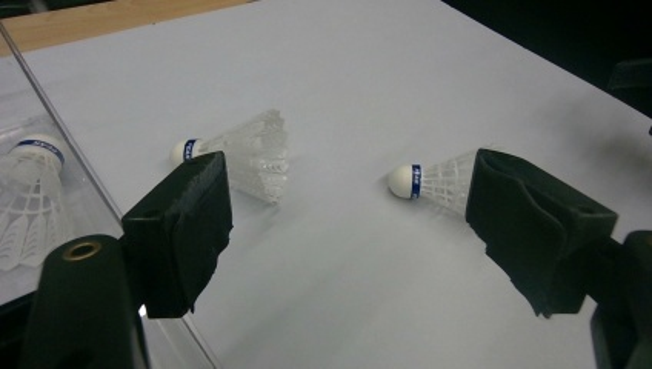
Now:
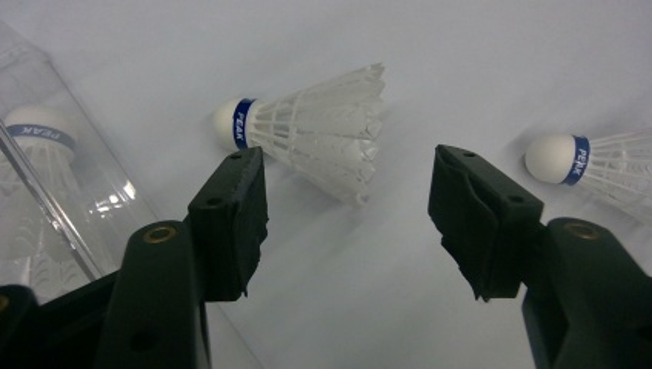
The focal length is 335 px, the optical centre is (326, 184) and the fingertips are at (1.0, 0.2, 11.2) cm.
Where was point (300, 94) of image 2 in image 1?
[225, 133]
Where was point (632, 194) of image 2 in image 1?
[451, 191]
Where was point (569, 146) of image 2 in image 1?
[408, 169]
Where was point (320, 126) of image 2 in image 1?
[242, 152]
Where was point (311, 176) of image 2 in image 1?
[242, 186]
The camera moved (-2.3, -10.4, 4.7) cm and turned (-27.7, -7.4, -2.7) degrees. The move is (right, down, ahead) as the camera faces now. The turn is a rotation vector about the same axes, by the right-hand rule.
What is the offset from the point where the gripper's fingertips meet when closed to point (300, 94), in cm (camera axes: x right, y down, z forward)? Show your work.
Match in image 1: (225, 133)
Lens distortion: small
Corrected for the turn = (225, 133) rotated by (27.7, 7.4, 2.7) degrees = (262, -62)
Shift in y = -62 − 94 = -156 px
Pixels from centre = -62 − 184 = -246 px
Depth = (focal length × move down − pixels from centre × move ahead) ÷ shift = (335 × (-10.4) − (-246) × 4.7) ÷ (-156) = (-3484 − (-1156.2)) ÷ (-156) = -2327.8 ÷ (-156) = 14.9 cm
Right of the camera = (x − centre x) × depth ÷ focal length = (300 − 326) × 14.9 ÷ 335 = -1.2 cm
Down from the camera = (y − centre y) × depth ÷ focal length = (94 − 184) × 14.9 ÷ 335 = -4.0 cm
Offset = (right, down, depth) − fingertips = (-1.2, -4.0, 14.9) − (1.0, 0.2, 11.2) = (-2.2, -4.2, 3.7) cm
Between the fingers? no
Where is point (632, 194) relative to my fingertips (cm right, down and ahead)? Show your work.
Match in image 1: (451, 191)
Lens distortion: small
Corrected for the turn = (451, 191) rotated by (27.7, 7.4, 2.7) degrees = (526, 20)
Shift in y = 20 − 194 = -174 px
Pixels from centre = 20 − 184 = -164 px
Depth = (focal length × move down − pixels from centre × move ahead) ÷ shift = (335 × (-10.4) − (-164) × 4.7) ÷ (-174) = (-3484 − (-770.8)) ÷ (-174) = -2713.2 ÷ (-174) = 15.6 cm
Right of the camera ≈ 14.4 cm
Down from the camera ≈ 0.5 cm
Offset = (right, down, depth) − fingertips = (14.4, 0.5, 15.6) − (1.0, 0.2, 11.2) = (13.4, 0.3, 4.4) cm
Between the fingers? no
